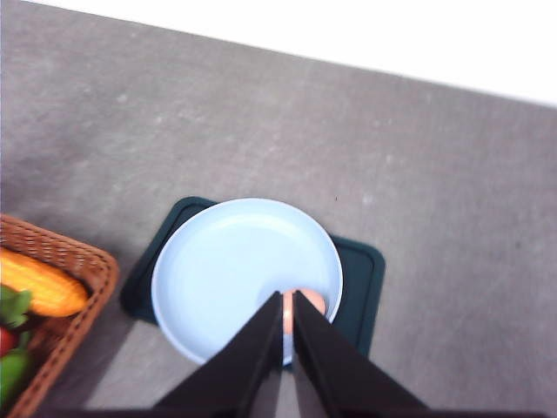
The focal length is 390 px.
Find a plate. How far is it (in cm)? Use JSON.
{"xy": [242, 250], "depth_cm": 45.7}
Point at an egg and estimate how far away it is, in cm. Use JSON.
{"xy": [289, 315], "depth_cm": 10.6}
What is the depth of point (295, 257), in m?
0.452
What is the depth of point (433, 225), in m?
0.494
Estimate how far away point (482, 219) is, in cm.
50.2
